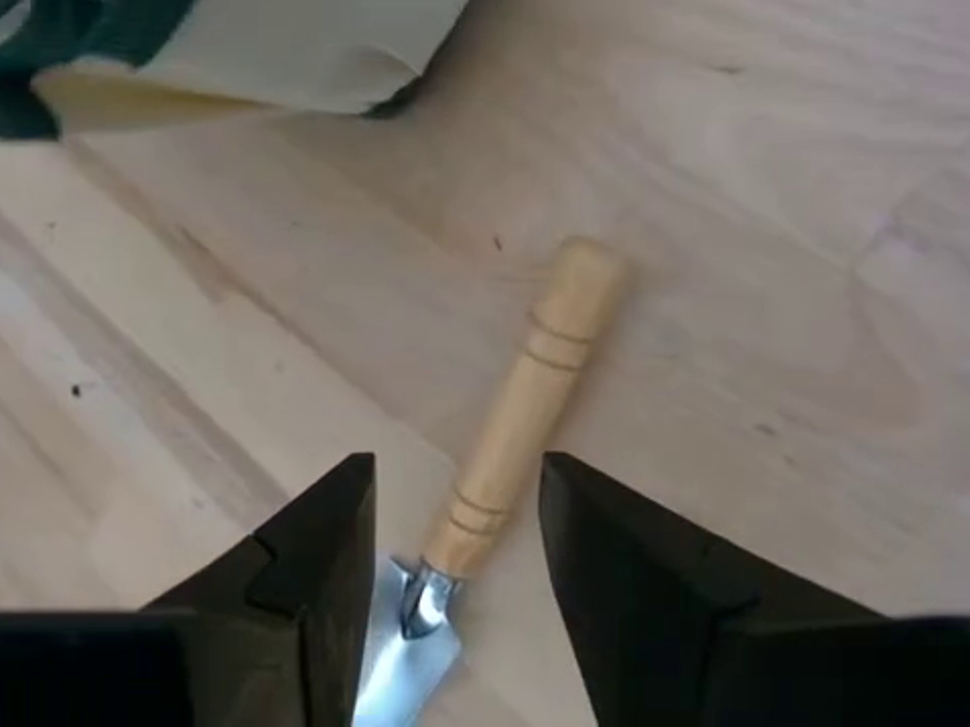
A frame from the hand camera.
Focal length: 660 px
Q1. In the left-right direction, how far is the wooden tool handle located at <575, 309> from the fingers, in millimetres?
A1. That's 30 millimetres to the right.

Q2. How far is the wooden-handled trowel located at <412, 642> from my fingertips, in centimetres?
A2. The fingertips are 9.9 centimetres from the wooden-handled trowel located at <412, 642>.

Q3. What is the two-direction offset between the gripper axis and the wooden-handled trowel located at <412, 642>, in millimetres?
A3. To center the wooden-handled trowel located at <412, 642> on the tool axis, the gripper moves 5 millimetres to the left and 85 millimetres down.

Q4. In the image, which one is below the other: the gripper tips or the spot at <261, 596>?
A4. The spot at <261, 596> appears below the gripper tips in the image.

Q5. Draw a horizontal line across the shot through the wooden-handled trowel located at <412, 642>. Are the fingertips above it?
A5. Yes.

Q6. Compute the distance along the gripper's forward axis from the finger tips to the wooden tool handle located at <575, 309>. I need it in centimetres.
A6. 4.3 centimetres from the fingertips.

